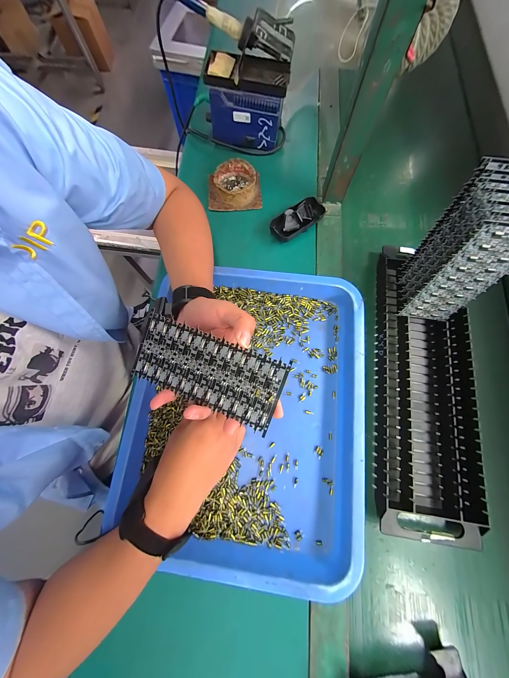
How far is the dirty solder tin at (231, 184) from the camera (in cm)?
44.5
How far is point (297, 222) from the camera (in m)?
0.42
